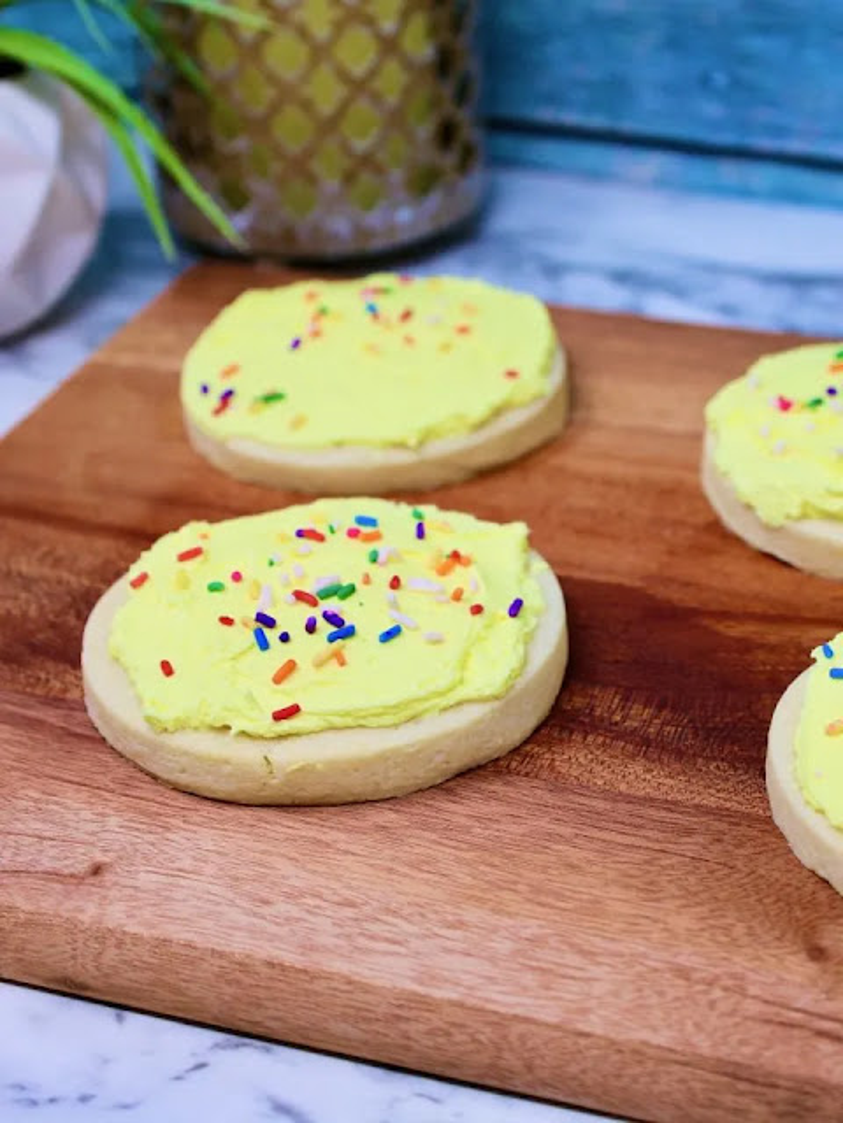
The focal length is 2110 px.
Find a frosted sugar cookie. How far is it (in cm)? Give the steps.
Pixel: (325, 653)
Edges: (83, 674), (564, 629)
Apparent size = sqrt((564 - 83)^2 + (674 - 629)^2) = 483 px
Physical size ≈ 7.3 cm
Depth = focal length * physical size / apparent size = 2110 * 7.3 / 483 = 31.9 cm
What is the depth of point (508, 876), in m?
0.297
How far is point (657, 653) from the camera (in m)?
0.336
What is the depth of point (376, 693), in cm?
31.0
